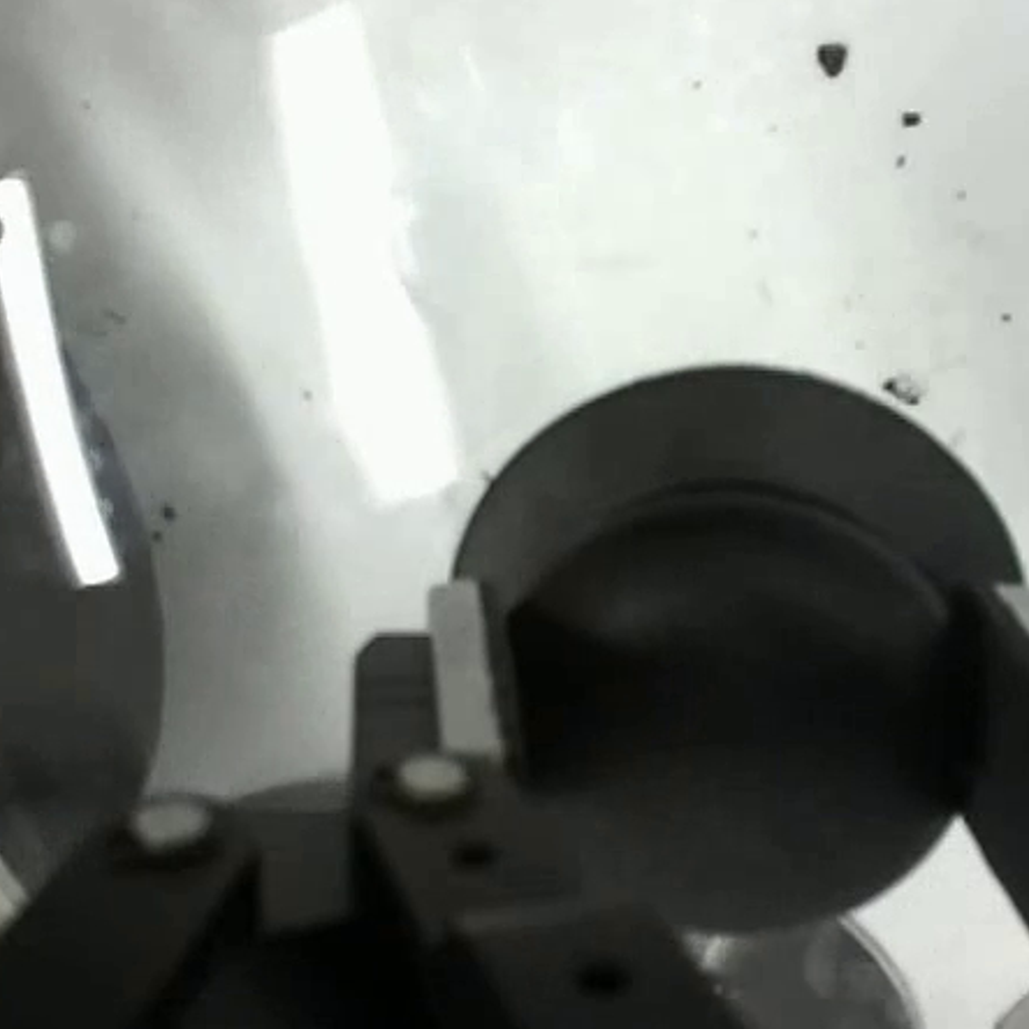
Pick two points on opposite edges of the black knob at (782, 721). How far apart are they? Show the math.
Actual size ≈ 5.5 cm
Edge pixels: (679, 372), (838, 912)
Size in pixels = sqrt((838 - 679)^2 + (912 - 372)^2) = 563 px
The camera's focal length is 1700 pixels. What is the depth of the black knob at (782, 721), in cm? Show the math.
Distance = focal length * actual size / size in pixels = 1700 * 5.5 / 563 = 16.6 cm
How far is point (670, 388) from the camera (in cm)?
17.4
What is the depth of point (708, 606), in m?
0.155
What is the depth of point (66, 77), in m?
0.347
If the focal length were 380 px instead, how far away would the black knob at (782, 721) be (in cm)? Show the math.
Distance = focal length * actual size / size in pixels = 380 * 5.5 / 563 = 3.7 cm
